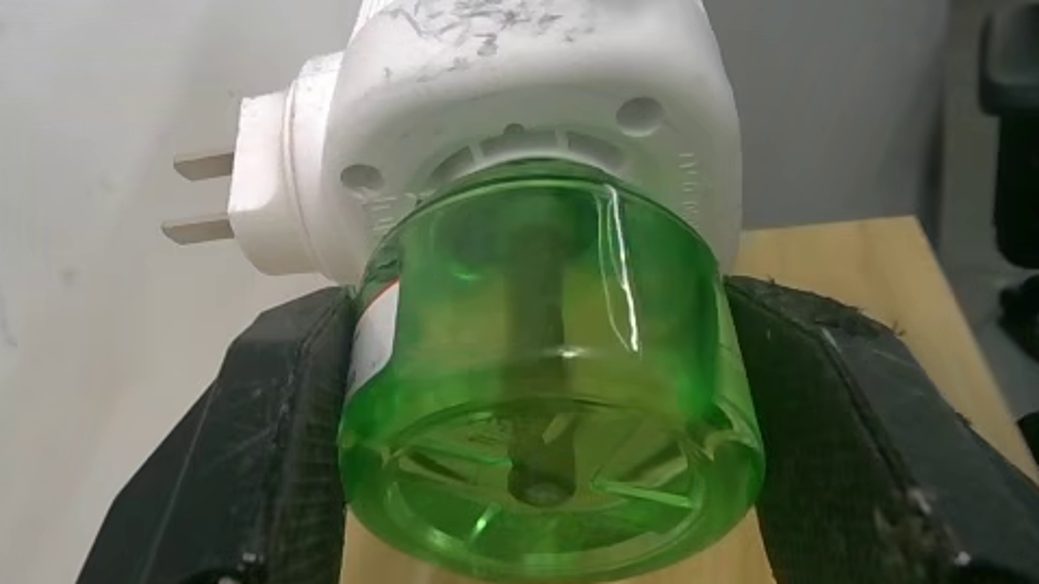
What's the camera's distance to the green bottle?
Approximately 76 millimetres.
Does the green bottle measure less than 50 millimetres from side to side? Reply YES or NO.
YES.
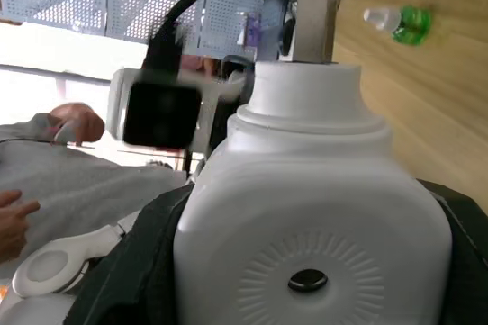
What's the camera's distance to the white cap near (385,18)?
Approximately 409 millimetres.
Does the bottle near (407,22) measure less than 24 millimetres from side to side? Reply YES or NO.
NO.
